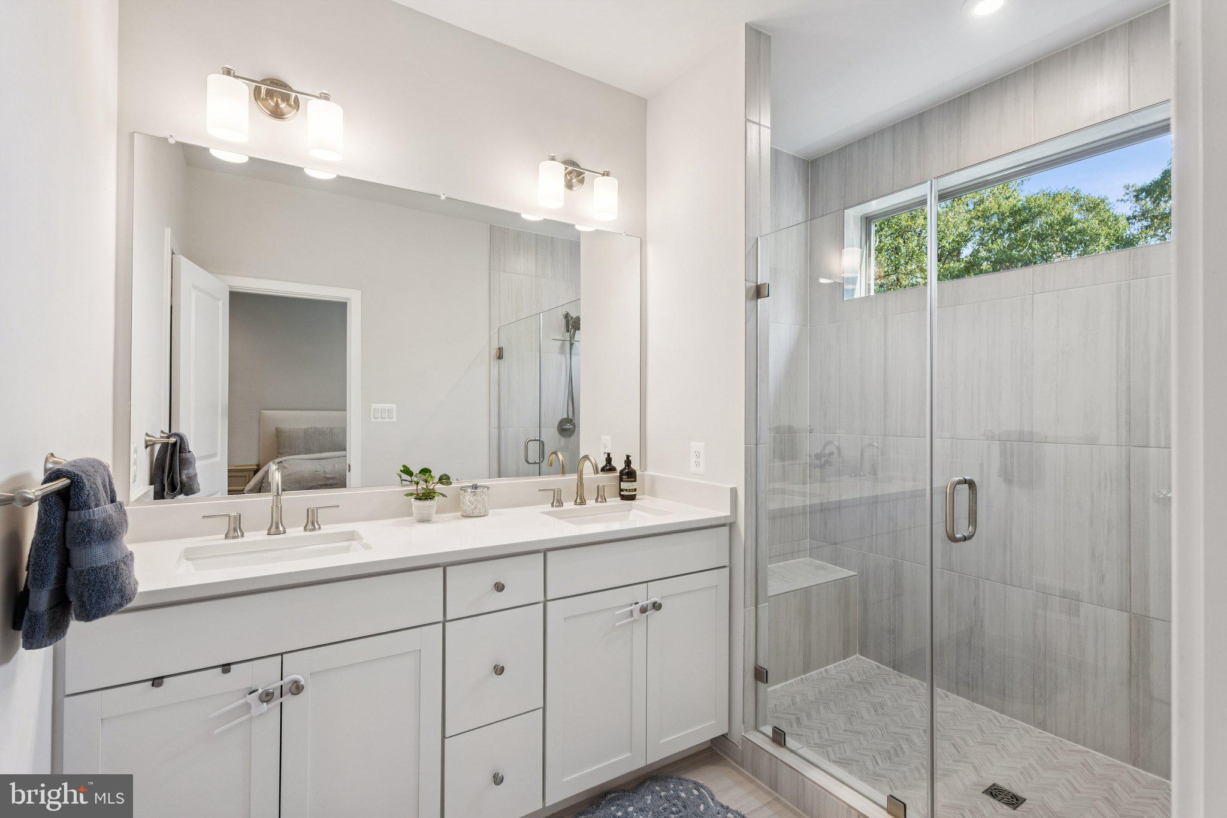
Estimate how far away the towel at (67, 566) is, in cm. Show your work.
Edge pixels: (63, 464), (63, 638)
True size ≈ 30.7 cm
Size in the image = 638 − 464 = 174 px
Focal length ≈ 550 px
Distance = focal length × true size / size in the image = 550 × 30.7 / 174 = 97.0 cm
